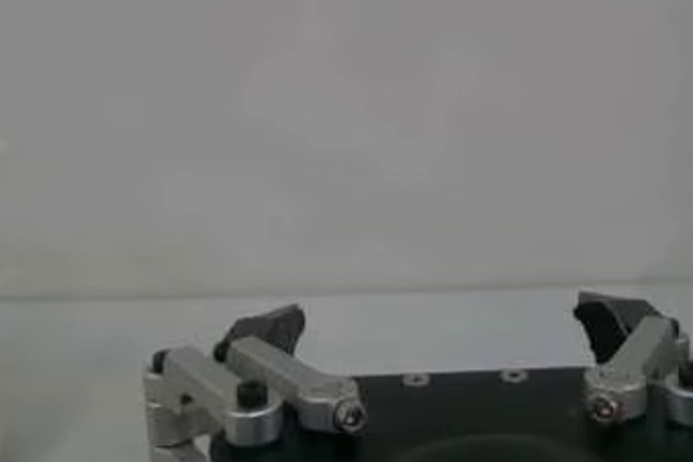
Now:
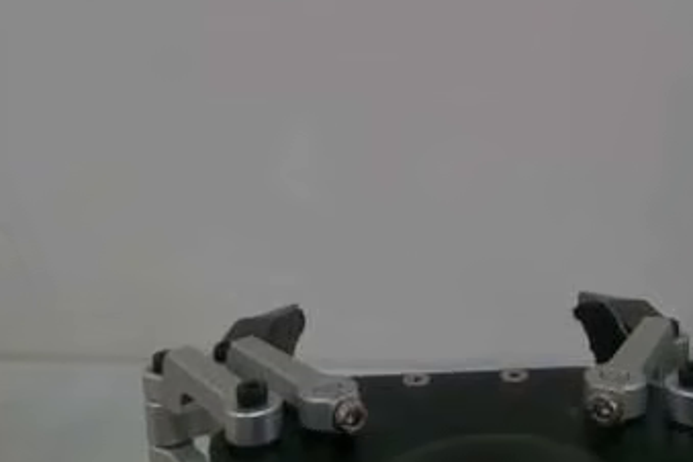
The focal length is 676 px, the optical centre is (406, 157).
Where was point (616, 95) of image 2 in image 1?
[610, 7]
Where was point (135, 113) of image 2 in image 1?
[132, 47]
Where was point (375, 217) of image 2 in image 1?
[375, 141]
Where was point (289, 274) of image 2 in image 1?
[293, 202]
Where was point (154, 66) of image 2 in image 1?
out of view
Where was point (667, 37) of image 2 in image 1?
out of view
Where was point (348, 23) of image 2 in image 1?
out of view
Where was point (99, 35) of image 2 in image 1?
out of view
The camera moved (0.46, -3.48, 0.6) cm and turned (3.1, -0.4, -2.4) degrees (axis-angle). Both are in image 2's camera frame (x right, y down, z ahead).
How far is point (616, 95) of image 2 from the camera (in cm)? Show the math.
In image 1: (610, 7)
Lens distortion: small
With the camera's turn undone = (610, 7) rotated by (-3.1, 0.4, 2.4) degrees = (618, 53)
Parallax in y = 53 - 95 = -42 px
Pixels from centre = 53 - 157 = -104 px
Depth = (focal length * move down - pixels from centre * move ahead) / parallax = (676 * (-3.48) - (-104) * 0.6) / (-42) = (-2352.48 - (-62.4)) / (-42) = -2290.08 / (-42) = 54.5 cm
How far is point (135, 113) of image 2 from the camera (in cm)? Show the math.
In image 1: (132, 47)
Lens distortion: small
With the camera's turn undone = (132, 47) rotated by (-3.1, 0.4, 2.4) degrees = (144, 73)
Parallax in y = 73 - 113 = -40 px
Pixels from centre = 73 - 157 = -84 px
Depth = (focal length * move down - pixels from centre * move ahead) / parallax = (676 * (-3.48) - (-84) * 0.6) / (-40) = (-2352.48 - (-50.4)) / (-40) = -2302.08 / (-40) = 57.6 cm
